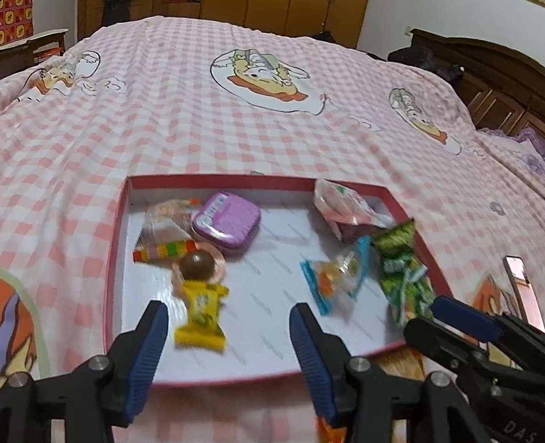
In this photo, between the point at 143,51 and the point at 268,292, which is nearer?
the point at 268,292

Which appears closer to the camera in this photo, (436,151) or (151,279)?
(151,279)

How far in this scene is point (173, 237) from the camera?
19.6 cm

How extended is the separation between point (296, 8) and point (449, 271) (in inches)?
111.97

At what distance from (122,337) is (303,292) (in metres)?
0.160

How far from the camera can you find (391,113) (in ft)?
2.455

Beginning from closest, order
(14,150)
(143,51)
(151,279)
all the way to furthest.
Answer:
1. (151,279)
2. (14,150)
3. (143,51)

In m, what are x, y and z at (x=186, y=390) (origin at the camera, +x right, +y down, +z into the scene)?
(-0.049, 0.104, 0.147)

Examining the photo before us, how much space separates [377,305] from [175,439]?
19.0 cm

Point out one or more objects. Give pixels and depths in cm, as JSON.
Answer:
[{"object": "yellow wrapped candy", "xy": [200, 312], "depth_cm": 16.6}]

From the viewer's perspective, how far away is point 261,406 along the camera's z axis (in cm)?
15.2

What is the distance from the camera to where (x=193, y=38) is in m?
0.669

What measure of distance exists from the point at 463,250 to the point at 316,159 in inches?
9.23

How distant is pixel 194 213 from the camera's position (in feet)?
0.778

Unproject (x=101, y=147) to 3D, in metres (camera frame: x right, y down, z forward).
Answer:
(-0.198, -0.091, 0.286)

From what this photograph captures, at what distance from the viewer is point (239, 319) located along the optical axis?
189 millimetres

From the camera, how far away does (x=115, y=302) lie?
156mm

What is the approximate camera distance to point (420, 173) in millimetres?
479
